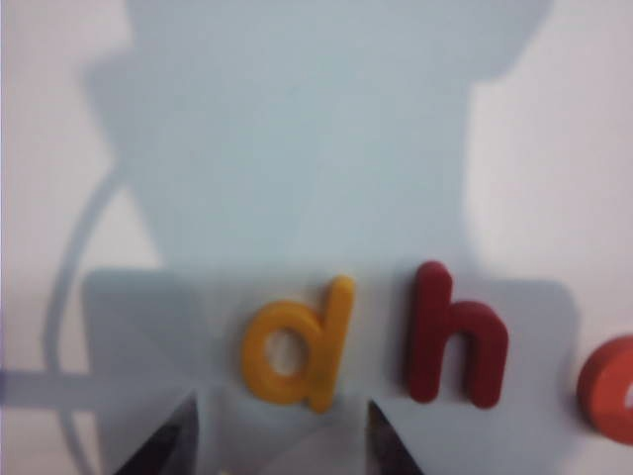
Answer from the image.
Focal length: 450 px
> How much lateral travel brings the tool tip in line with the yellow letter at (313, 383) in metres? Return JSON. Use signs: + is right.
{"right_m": 0.007}
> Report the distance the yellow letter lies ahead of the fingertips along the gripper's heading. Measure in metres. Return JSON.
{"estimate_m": 0.009}
